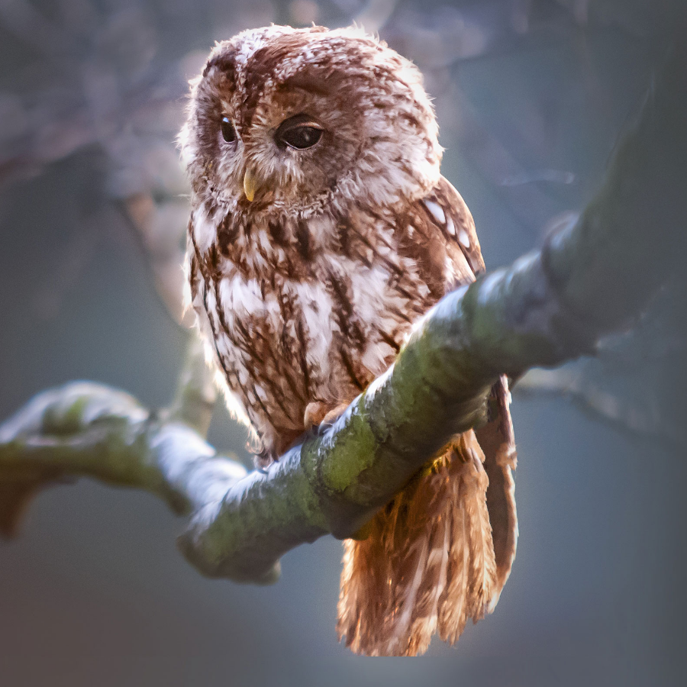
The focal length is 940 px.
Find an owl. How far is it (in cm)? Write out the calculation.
Pixel: (345, 301)
Edges: (267, 30), (446, 640)
Size in pixels = √((446 - 267)² + (640 - 30)²) = 636 px
Actual size ≈ 35.0 cm
Distance = focal length · actual size / size in pixels = 940 · 35.0 / 636 = 51.7 cm
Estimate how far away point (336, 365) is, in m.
0.522
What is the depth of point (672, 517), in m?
0.492
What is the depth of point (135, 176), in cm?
67.7
